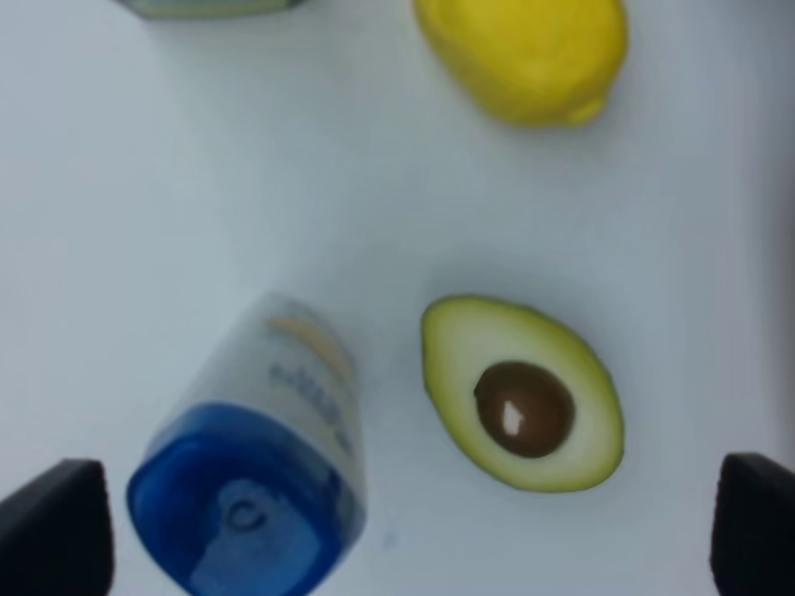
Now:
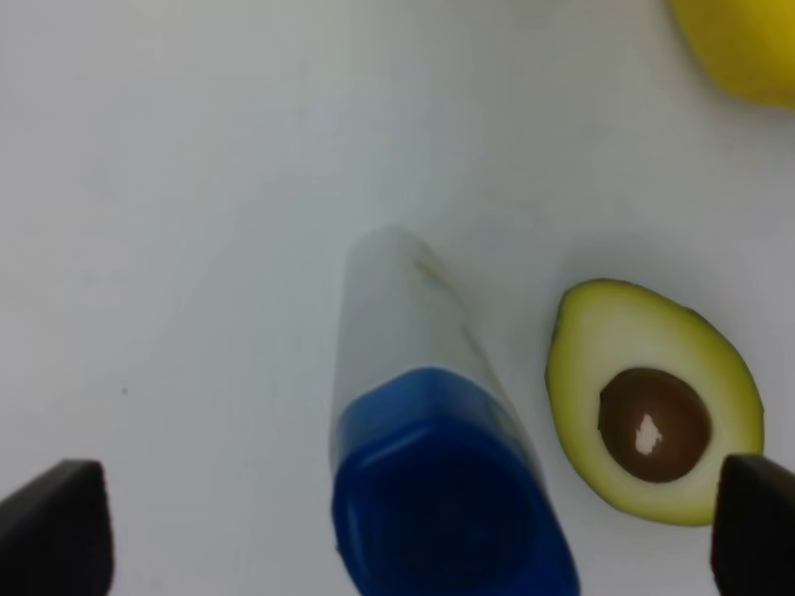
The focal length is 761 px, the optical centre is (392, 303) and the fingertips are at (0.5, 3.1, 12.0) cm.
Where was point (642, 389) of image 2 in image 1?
[503, 381]
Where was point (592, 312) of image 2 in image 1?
[447, 325]
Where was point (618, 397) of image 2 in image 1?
[486, 392]
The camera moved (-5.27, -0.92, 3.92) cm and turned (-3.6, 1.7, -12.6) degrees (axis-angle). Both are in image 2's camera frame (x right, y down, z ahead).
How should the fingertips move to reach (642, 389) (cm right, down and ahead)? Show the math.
Match in image 1: (503, 381)
Lens distortion: small
Without the rotation = (503, 381) rotated by (3.6, -1.7, 12.6) degrees = (465, 353)
Disparity in x = 465 - 642 = -177 px
Pixels from centre = 465 - 392 = 73 px
Depth = (focal length × move right - pixels from centre × move ahead) / disparity = (761 × (-5.27) - 73 × 3.92) / (-177) = (-4010.47 - 286.16) / (-177) = -4296.63 / (-177) = 24.3 cm
Right of the camera = (x - centre x) × depth / focal length = (642 - 392) × 24.3 / 761 = 8.0 cm
Down from the camera = (y - centre y) × depth / focal length = (389 - 303) × 24.3 / 761 = 2.7 cm
From the fingertips = (right, down, depth) - fingertips = (8.0, 2.7, 24.3) - (0.5, 3.1, 12.0) = (7.5, -0.4, 12.3) cm
Between the fingers? no
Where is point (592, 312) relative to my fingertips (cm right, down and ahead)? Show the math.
Match in image 1: (447, 325)
Lens distortion: small
Without the rotation = (447, 325) rotated by (3.6, -1.7, 12.6) degrees = (424, 287)
Disparity in x = 424 - 592 = -168 px
Pixels from centre = 424 - 392 = 32 px
Depth = (focal length × move right - pixels from centre × move ahead) / disparity = (761 × (-5.27) - 32 × 3.92) / (-168) = (-4010.47 - 125.44) / (-168) = -4135.91 / (-168) = 24.6 cm
Right of the camera = (x - centre x) × depth / focal length = (592 - 392) × 24.6 / 761 = 6.5 cm
Down from the camera = (y - centre y) × depth / focal length = (312 - 303) × 24.6 / 761 = 0.3 cm
From the fingertips = (right, down, depth) - fingertips = (6.5, 0.3, 24.6) - (0.5, 3.1, 12.0) = (6.0, -2.8, 12.6) cm
Between the fingers? no
